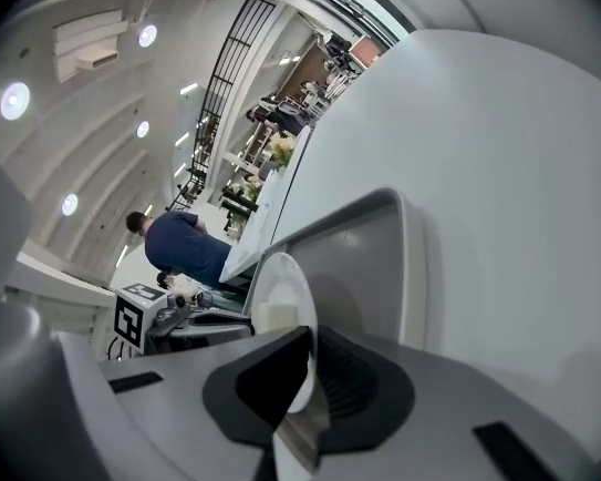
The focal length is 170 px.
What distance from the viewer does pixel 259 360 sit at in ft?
0.207

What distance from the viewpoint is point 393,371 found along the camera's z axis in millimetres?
51

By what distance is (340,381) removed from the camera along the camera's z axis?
0.073 metres

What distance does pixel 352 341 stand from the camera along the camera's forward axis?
0.077 m

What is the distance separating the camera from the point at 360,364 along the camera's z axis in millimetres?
62

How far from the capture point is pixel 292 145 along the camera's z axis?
2.683 ft

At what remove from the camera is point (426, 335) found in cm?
8.4

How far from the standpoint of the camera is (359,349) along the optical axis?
0.070 metres
